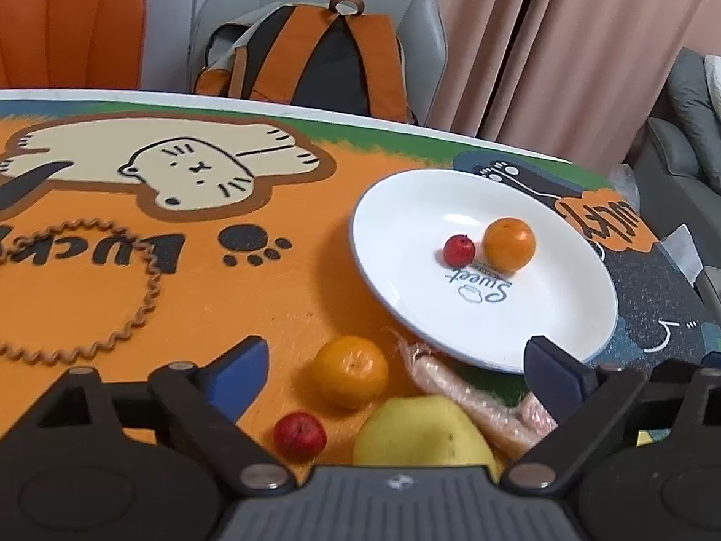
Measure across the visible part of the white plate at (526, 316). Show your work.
True size ≈ 20.0 cm
Edge pixels: (357, 203), (609, 341)
Size in pixels = √((609 − 357)² + (341 − 203)²) = 287 px
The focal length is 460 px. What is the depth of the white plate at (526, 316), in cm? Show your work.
Distance = focal length × true size ÷ size in pixels = 460 × 20.0 ÷ 287 = 32.1 cm
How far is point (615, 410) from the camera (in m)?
0.075
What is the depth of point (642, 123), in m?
1.916
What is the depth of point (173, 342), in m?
0.240
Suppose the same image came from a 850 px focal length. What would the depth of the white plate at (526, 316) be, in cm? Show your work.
Distance = focal length × true size ÷ size in pixels = 850 × 20.0 ÷ 287 = 59.2 cm
